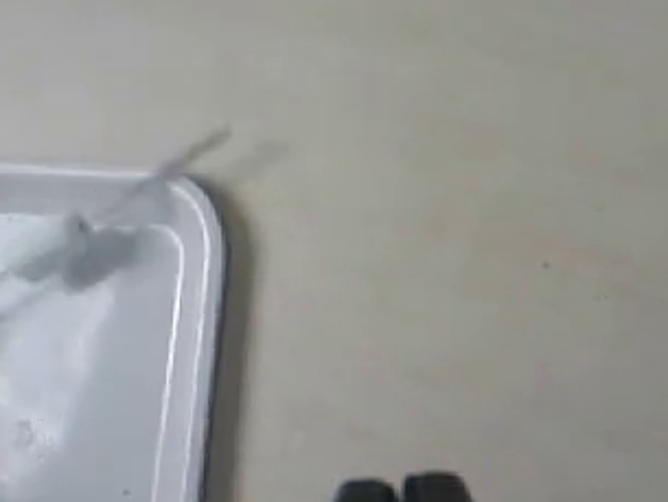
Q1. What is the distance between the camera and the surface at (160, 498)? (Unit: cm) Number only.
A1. 35

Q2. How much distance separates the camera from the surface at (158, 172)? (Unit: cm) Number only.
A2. 37

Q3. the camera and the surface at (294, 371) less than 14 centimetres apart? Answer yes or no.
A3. no

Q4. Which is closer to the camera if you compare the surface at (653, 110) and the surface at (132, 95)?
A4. surface at (653, 110)

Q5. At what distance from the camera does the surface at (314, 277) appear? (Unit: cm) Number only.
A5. 35

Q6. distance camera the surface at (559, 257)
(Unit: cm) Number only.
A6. 33

